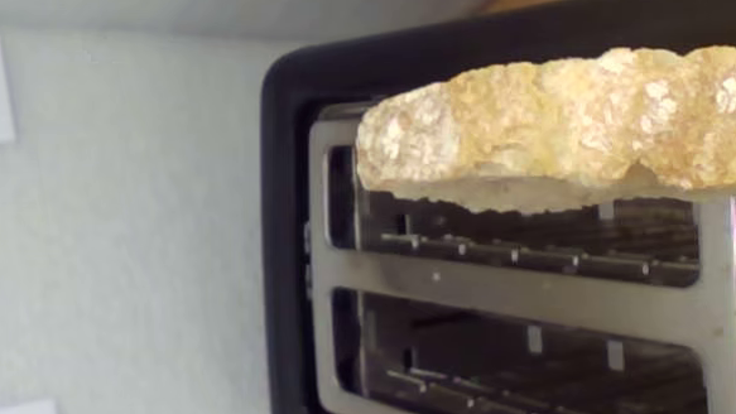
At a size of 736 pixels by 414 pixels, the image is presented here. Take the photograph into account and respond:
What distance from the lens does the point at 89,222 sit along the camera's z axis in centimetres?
60.7

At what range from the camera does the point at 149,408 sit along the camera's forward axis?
59.2cm

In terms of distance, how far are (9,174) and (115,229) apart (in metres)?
0.079

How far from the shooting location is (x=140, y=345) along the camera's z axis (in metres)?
0.601

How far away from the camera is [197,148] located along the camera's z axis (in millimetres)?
680

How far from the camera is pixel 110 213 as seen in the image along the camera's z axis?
2.034 ft

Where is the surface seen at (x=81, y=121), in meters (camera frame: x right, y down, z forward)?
(-0.199, -0.058, 0.629)

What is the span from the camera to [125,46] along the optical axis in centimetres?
67.1

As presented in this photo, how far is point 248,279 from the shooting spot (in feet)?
2.187

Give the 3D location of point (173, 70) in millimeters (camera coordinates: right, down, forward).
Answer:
(-146, -103, 692)

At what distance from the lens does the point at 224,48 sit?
28.62 inches
